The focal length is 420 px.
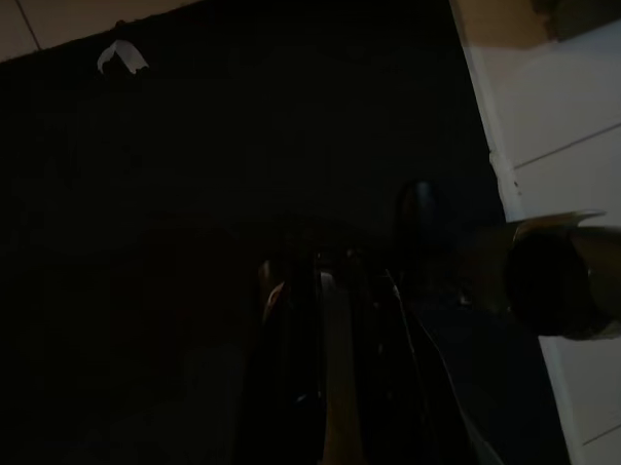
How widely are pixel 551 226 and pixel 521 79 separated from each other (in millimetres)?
414

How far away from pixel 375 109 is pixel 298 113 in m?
0.118

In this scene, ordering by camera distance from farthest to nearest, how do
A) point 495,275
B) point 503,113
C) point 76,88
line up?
1. point 503,113
2. point 76,88
3. point 495,275

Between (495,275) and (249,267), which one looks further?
(249,267)

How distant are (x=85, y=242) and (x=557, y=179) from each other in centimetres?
75.7

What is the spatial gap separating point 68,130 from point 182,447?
1.644ft

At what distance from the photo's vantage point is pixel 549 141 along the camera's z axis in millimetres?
697

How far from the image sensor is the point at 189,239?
61.6 cm

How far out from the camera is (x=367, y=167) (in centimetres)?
64.2

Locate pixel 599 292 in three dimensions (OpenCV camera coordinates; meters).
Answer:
(0.208, 0.043, 0.301)

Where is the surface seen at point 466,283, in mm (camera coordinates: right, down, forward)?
(174, 57, 468)

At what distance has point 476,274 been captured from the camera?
0.446 metres

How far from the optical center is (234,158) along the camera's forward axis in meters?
0.612

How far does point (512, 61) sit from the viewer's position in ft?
2.180

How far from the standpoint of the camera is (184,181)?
1.987 ft

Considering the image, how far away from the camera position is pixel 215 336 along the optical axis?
2.098 ft

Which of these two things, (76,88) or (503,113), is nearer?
(76,88)

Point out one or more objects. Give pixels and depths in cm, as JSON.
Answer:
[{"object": "black mat", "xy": [235, 136], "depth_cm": 60.8}]
